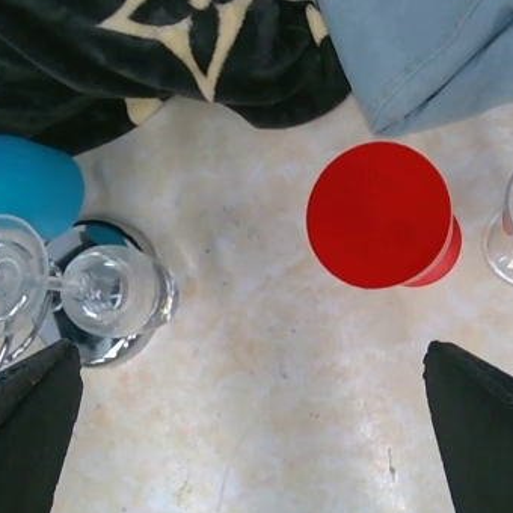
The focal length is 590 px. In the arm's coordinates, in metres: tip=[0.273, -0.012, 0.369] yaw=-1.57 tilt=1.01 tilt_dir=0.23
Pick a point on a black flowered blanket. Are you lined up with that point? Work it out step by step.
Black flowered blanket: pixel (46, 23)
Going straight down, the gripper lands at: (407, 335)
Offset right in the image ≈ -0.241 m
Offset up in the image ≈ 0.230 m
Image right, in the arm's axes = (cos(yaw), sin(yaw)) = (cos(-1.57), sin(-1.57)) = (0.001, -1.000)
Image up, in the arm's axes = (-sin(yaw), cos(yaw)) = (1.000, 0.001)
Move = offset right × image right + offset up × image up = -0.241 × (0.001, -1.000) + 0.230 × (1.000, 0.001) = (0.230, 0.241) m
Target = tip + move = (0.273, -0.012) + (0.230, 0.241) = (0.503, 0.229) m
Distance to move = √(0.230² + 0.241²) = 0.333 m
Lined up (within 0.02 m)? 0.333 ≥ 0.02, so no
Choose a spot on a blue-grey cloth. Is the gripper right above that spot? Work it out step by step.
Blue-grey cloth: pixel (460, 8)
Going straight down, the gripper lands at: (407, 335)
Offset right in the image ≈ 0.050 m
Offset up in the image ≈ 0.247 m
Image right, in the arm's axes = (cos(yaw), sin(yaw)) = (cos(-1.57), sin(-1.57)) = (0.001, -1.000)
Image up, in the arm's axes = (-sin(yaw), cos(yaw)) = (1.000, 0.001)
Move = offset right × image right + offset up × image up = 0.050 × (0.001, -1.000) + 0.247 × (1.000, 0.001) = (0.247, -0.050) m
Target = tip + move = (0.273, -0.012) + (0.247, -0.050) = (0.520, -0.062) m
Distance to move = √(0.247² + (-0.050)²) = 0.252 m
Lined up (within 0.02 m)? 0.252 ≥ 0.02, so no
